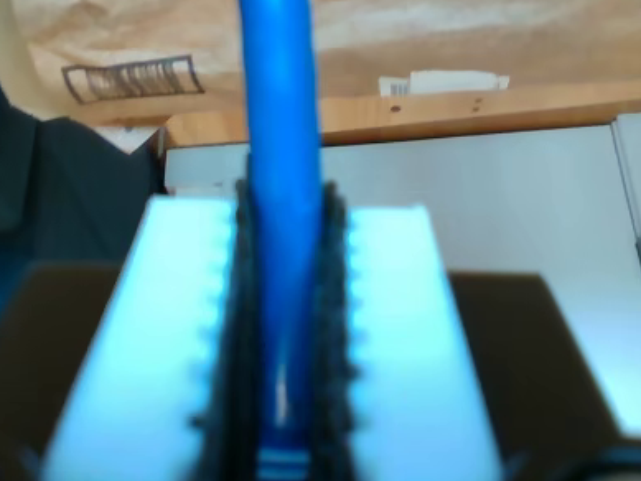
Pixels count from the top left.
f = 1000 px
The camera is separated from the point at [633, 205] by 6.7 ft.
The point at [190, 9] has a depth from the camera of 1.8 ft.
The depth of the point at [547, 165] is 6.9 ft.
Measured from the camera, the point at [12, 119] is 4.0 ft away.
